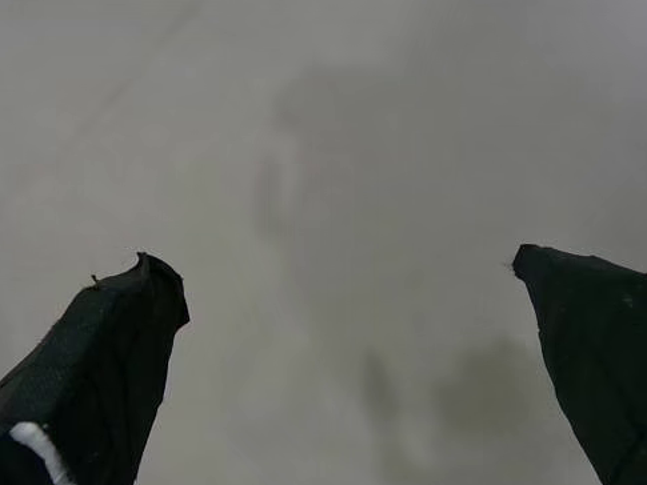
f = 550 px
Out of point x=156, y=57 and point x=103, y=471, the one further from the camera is point x=156, y=57.
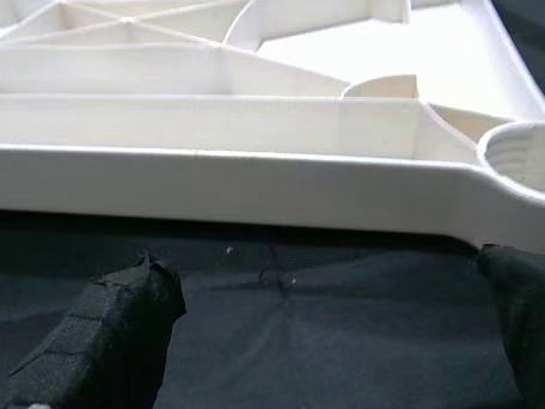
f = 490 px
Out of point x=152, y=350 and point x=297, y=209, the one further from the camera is point x=297, y=209.
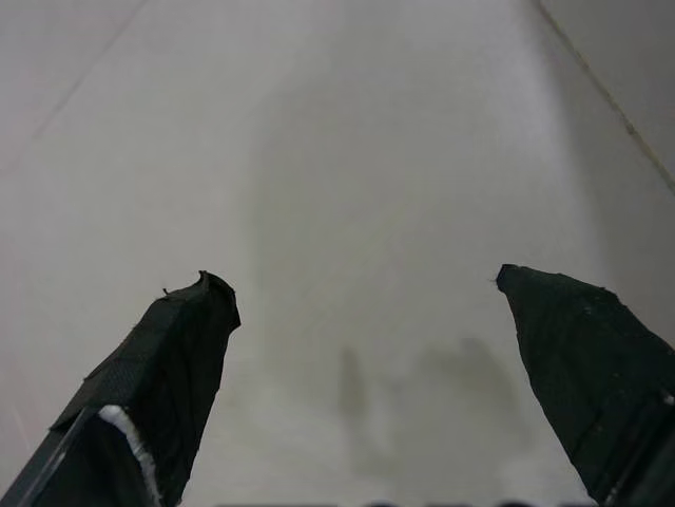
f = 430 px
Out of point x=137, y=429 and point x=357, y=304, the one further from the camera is point x=357, y=304.
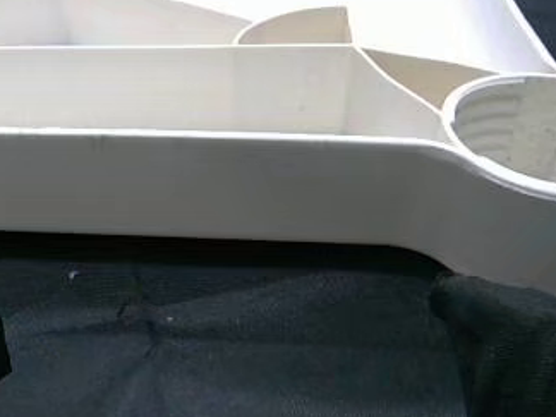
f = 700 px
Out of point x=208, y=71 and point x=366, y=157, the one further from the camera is point x=208, y=71.
